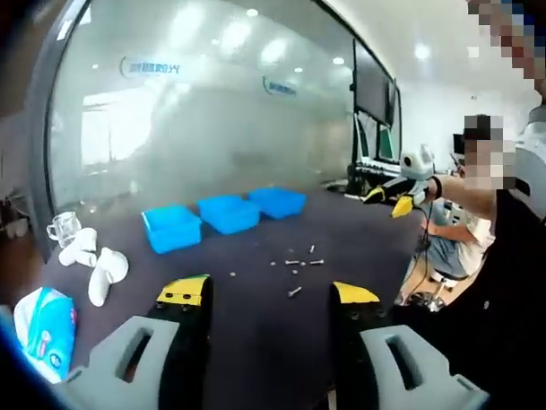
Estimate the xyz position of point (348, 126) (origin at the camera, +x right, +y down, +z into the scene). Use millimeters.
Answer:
(613, -632, 1373)

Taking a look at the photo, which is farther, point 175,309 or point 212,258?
point 212,258

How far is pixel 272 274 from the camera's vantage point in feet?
1.006

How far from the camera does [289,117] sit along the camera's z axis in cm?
93.1

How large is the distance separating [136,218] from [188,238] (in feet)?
0.961

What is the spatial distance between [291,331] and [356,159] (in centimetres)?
98.4

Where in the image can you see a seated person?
(449,248)

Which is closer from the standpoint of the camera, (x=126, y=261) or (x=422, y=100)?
(x=126, y=261)

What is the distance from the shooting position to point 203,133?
66.0 centimetres

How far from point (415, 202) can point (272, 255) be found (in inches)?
12.05

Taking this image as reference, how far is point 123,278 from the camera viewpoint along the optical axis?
241 mm

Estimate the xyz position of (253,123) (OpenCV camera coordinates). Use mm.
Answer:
(-89, -366, 799)

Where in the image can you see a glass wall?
(207, 127)

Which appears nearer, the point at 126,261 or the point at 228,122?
the point at 126,261

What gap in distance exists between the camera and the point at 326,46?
99.7cm

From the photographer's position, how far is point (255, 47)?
67.9 cm

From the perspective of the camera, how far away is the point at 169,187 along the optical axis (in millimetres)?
625

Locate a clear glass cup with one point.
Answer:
(64,227)

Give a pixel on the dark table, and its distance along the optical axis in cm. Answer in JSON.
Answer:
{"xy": [250, 333], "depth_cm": 18.8}

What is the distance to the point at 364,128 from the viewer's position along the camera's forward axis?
101.8 centimetres

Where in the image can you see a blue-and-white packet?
(45, 327)

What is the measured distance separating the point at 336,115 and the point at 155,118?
1178mm
